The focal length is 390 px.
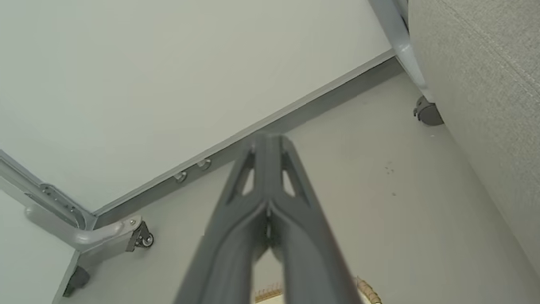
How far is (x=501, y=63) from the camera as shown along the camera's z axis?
0.305m

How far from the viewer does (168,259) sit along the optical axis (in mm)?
914

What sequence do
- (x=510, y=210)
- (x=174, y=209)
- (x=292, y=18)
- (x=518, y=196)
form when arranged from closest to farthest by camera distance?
(x=518, y=196), (x=510, y=210), (x=292, y=18), (x=174, y=209)

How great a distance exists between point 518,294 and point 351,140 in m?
0.406

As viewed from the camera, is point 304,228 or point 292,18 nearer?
point 304,228

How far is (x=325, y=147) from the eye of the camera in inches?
33.69

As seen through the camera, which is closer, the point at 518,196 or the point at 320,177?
the point at 518,196

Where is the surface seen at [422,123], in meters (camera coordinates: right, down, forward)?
(0.287, -0.054, 0.745)

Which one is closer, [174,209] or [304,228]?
[304,228]

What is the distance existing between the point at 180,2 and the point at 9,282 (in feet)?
2.292

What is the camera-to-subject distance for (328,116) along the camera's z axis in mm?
924

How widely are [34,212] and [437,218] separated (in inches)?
34.46

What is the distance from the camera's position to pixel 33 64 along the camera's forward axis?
2.666 ft

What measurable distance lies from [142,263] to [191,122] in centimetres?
36.1

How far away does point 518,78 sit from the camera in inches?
11.27

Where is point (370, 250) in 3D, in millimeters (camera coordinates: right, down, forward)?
(157, 154, 643)

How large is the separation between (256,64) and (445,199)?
455mm

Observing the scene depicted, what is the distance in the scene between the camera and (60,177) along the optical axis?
102.5cm

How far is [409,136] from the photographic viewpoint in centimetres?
74.3

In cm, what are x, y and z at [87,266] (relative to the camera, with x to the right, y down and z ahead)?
(-49.5, 30.8, 106.1)

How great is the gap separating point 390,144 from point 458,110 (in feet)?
1.188

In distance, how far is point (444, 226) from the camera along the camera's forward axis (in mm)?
598

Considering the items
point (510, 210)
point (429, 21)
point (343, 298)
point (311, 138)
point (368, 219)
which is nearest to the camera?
point (343, 298)
